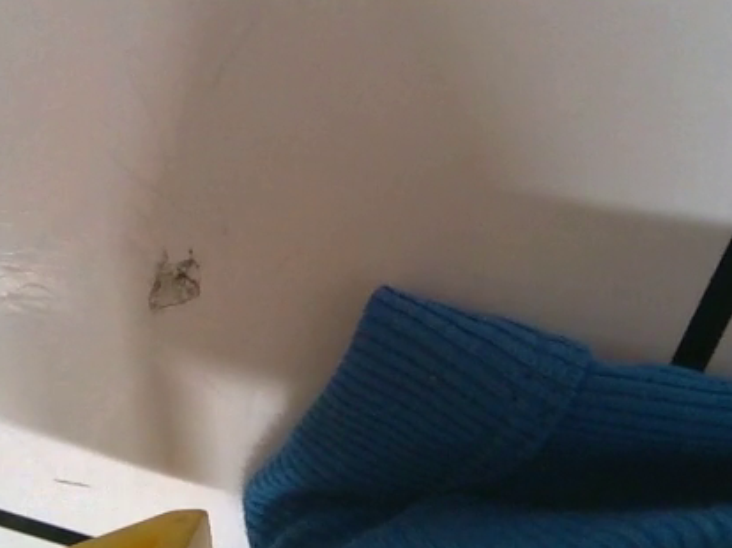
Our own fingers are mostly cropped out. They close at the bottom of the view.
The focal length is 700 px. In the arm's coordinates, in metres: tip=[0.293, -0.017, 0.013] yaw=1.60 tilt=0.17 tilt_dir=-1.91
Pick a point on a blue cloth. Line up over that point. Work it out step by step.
Blue cloth: at (481, 474)
Spot straight below the gripper: (309, 546)
Error right in the picture ≈ 0.021 m
Error up in the picture ≈ 0.017 m
Picture right, in the arm's axes = (cos(yaw), sin(yaw)) = (cos(1.60), sin(1.60)) = (-0.029, 1.000)
Picture up, in the arm's axes = (-sin(yaw), cos(yaw)) = (-1.000, -0.029)
Move = error right · picture right + error up · picture up = 0.021 · (-0.029, 1.000) + 0.017 · (-1.000, -0.029) = (-0.018, 0.021) m
Goal = tip + move = (0.293, -0.017) + (-0.018, 0.021) = (0.275, 0.004) m
Length of the move = √((-0.018)² + 0.021²) = 0.028 m
Lined up before moving (within 0.02 m)? 0.028 ≥ 0.02, so no
